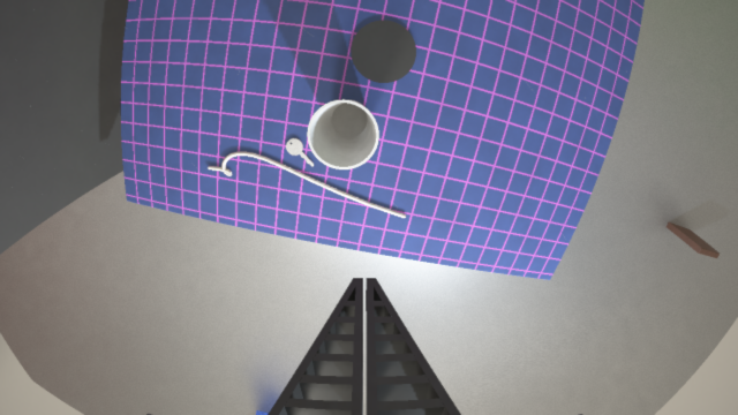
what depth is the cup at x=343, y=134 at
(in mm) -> 492 millimeters
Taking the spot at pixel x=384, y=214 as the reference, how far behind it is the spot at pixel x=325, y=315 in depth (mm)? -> 1000 millimeters
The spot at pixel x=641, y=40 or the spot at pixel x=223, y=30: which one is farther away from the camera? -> the spot at pixel x=641, y=40
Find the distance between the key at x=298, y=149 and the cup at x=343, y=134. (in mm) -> 76 millimeters
